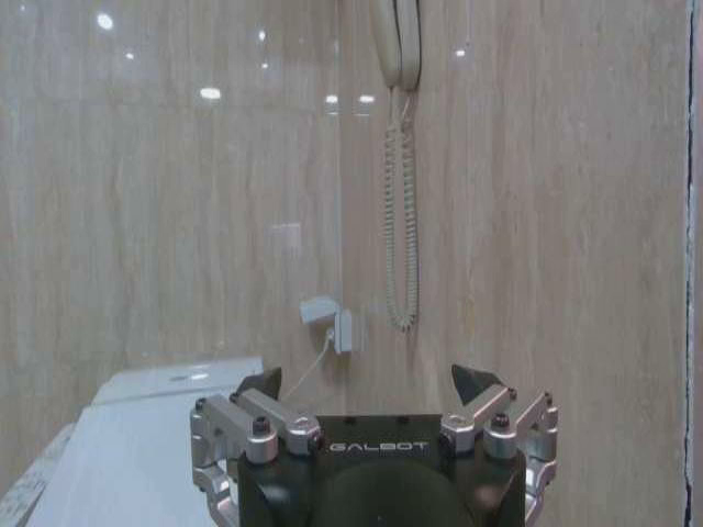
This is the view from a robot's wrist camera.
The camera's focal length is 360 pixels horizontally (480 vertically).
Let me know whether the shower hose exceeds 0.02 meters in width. Yes
